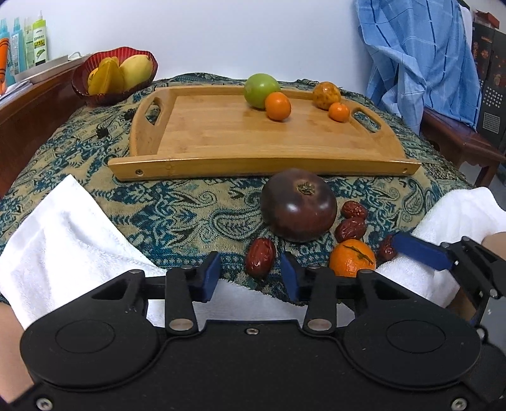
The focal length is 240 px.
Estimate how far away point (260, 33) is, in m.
0.625
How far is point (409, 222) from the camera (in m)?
0.227
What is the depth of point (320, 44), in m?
0.672
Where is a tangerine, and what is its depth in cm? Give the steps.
Position in the image: (278, 107)
Edges: (265, 109), (290, 103)
Apparent size = sqrt((290 - 265)**2 + (109 - 103)**2) = 26 px
True size ~ 3.6 cm
Distance from the camera = focal length * true size / apparent size = 240 * 3.6 / 26 = 33.2 cm
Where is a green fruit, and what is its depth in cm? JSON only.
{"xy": [261, 84], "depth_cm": 33.2}
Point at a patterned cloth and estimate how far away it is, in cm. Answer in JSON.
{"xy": [176, 221], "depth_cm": 19.6}
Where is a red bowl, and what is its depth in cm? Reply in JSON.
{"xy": [79, 77], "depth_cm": 39.9}
